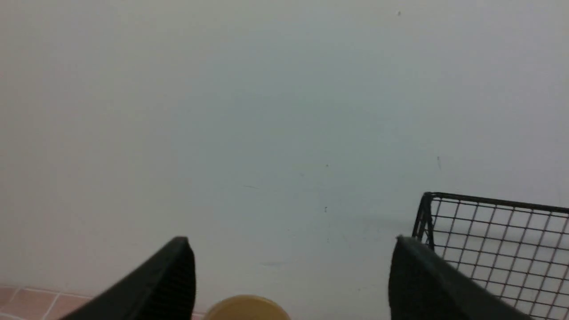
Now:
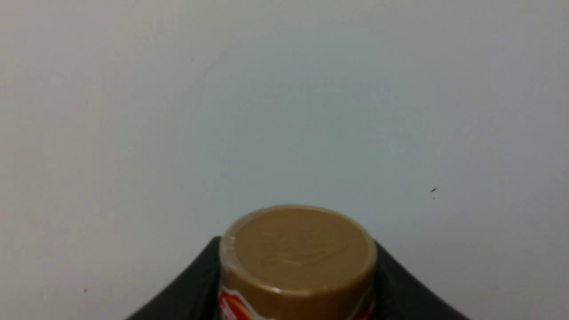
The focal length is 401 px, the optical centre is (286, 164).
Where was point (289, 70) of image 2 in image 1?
out of view
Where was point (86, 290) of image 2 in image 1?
[393, 0]
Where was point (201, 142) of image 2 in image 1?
out of view
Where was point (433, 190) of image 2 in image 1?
out of view
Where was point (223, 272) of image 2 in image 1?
on the gripper
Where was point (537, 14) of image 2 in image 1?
out of view
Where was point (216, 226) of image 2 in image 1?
out of view
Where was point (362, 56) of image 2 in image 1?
out of view
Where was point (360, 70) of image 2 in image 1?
out of view
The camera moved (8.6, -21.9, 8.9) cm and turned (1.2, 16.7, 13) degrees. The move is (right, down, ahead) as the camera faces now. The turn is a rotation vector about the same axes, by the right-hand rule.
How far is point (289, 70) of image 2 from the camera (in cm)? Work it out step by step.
In image 1: out of view, so can't triangulate
Depth by eye ≈ 22.9 cm
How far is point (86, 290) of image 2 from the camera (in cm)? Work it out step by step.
In image 1: (393, 0)
Lens distortion: small
Corrected for the turn = (393, 0) rotated by (-1.2, -16.7, -13) degrees = (237, 7)
Disparity in y = 7 - 290 = -283 px
Pixels from centre = 7 - 164 = -157 px
Depth = (focal length · move down - pixels from centre · move ahead) / disparity = (401 · (-21.9) - (-157) · 8.9) / (-283) = (-8781.9 - (-1397.3)) / (-283) = -7384.6 / (-283) = 26.1 cm
